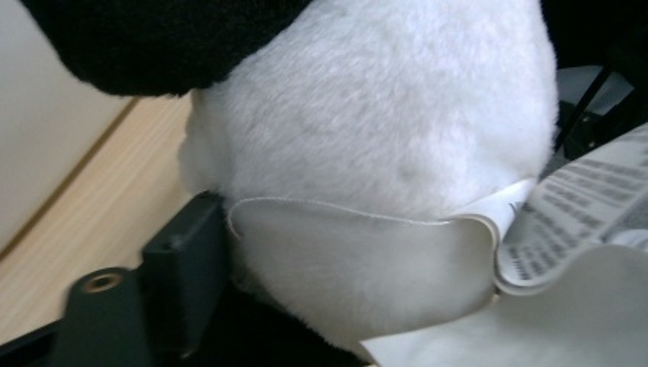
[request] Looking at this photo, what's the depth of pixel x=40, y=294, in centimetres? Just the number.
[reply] 18.6
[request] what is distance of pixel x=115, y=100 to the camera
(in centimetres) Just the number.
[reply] 24.7
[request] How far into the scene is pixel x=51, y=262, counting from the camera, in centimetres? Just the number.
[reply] 19.6
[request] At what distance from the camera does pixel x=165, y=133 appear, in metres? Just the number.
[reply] 0.260
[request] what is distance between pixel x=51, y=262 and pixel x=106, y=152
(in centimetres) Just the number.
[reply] 8.6
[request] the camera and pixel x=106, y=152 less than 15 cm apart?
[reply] No.
